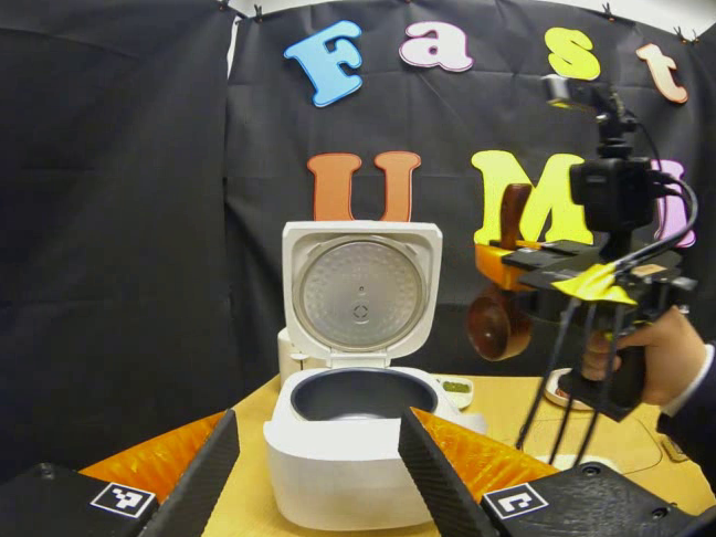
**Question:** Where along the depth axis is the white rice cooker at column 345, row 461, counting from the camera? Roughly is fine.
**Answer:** Approx. 268 millimeters.

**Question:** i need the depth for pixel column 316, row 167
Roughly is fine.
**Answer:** Approx. 957 millimeters.

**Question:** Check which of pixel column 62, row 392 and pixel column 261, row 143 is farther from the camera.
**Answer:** Pixel column 261, row 143.

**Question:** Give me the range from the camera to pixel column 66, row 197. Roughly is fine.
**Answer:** Approx. 560 millimeters.

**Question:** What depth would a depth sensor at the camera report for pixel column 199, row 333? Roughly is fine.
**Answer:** Approx. 889 millimeters.

